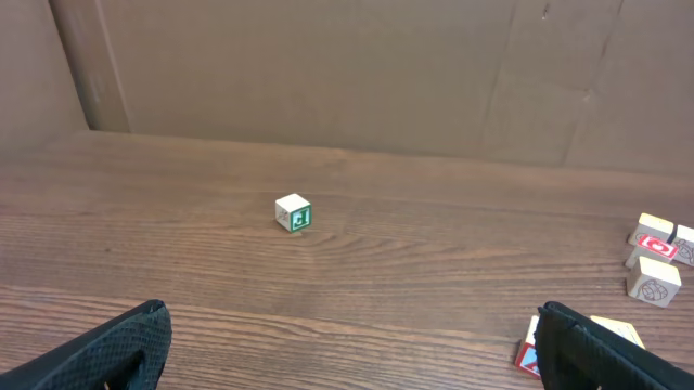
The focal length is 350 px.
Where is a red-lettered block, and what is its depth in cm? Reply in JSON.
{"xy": [528, 367], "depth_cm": 26.7}
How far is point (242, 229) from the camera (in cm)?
41.0
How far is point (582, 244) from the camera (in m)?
0.410
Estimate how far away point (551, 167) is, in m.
0.591
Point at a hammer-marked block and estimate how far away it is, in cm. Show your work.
Location: (654, 282)
Opposite edges: (647, 302), (660, 262)
Size in the image = √((660 - 647)² + (302 - 262)²) = 42 px
Real size ≈ 4.0 cm
Distance = focal length · real size / size in the image = 350 · 4.0 / 42 = 33.3 cm
